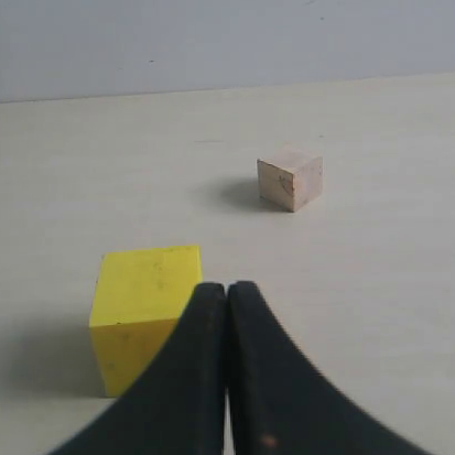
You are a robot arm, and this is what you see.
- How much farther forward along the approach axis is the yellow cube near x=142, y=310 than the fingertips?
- ~6 inches
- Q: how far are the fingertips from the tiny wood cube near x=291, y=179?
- ~13 inches
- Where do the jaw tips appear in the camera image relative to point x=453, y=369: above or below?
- above
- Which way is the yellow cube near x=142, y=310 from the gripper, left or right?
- left
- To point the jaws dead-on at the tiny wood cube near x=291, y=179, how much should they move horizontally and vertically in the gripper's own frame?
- right 2 inches and down 3 inches
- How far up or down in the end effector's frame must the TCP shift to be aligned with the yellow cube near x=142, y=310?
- down 4 inches
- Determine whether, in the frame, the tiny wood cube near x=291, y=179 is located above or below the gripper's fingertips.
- above
